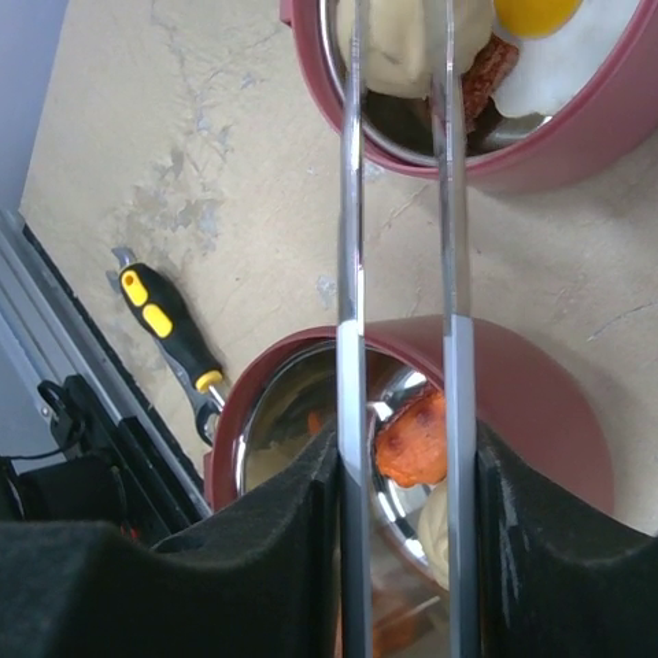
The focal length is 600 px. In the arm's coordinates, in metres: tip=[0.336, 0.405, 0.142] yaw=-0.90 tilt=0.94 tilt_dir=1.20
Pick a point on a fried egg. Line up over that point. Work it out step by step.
Fried egg: at (565, 33)
Going straight down, the gripper lands at: (572, 392)
Error right in the image ≈ 0.000 m
Error up in the image ≈ 0.139 m
Image right, in the arm's axes = (cos(yaw), sin(yaw)) = (cos(-0.90), sin(-0.90)) = (0.622, -0.783)
Image up, in the arm's axes = (-sin(yaw), cos(yaw)) = (0.783, 0.622)
Move = error right × image right + error up × image up = 0.000 × (0.622, -0.783) + 0.139 × (0.783, 0.622) = (0.109, 0.086) m
New position = tip + move = (0.336, 0.405) + (0.109, 0.086) = (0.445, 0.491) m
Distance to move = √(0.109² + 0.086²) = 0.139 m
Lined up already (within 0.02 m)? 0.139 ≥ 0.02, so no
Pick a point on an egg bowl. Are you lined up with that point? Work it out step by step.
Egg bowl: at (532, 154)
Going straight down, the gripper lands at: (572, 392)
Error right in the image ≈ 0.008 m (as if seen from straight overhead; perspective puts the point's pixel left of the landing spot)
Error up in the image ≈ 0.082 m
Image right, in the arm's axes = (cos(yaw), sin(yaw)) = (cos(-0.90), sin(-0.90)) = (0.622, -0.783)
Image up, in the arm's axes = (-sin(yaw), cos(yaw)) = (0.783, 0.622)
Move = error right × image right + error up × image up = 0.008 × (0.622, -0.783) + 0.082 × (0.783, 0.622) = (0.069, 0.045) m
New position = tip + move = (0.336, 0.405) + (0.069, 0.045) = (0.405, 0.450) m
Distance to move = √(0.069² + 0.045²) = 0.082 m
Lined up (within 0.02 m)? 0.082 ≥ 0.02, so no
